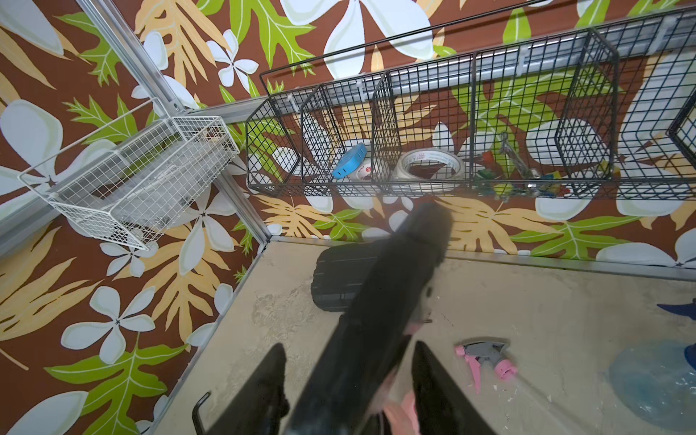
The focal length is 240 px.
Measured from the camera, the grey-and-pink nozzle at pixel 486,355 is 42 centimeters away.
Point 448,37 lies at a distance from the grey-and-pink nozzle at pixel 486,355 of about 46 centimeters.
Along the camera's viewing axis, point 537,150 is 39 centimeters out.
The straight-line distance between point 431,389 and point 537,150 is 45 centimeters.
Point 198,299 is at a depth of 65 centimeters.
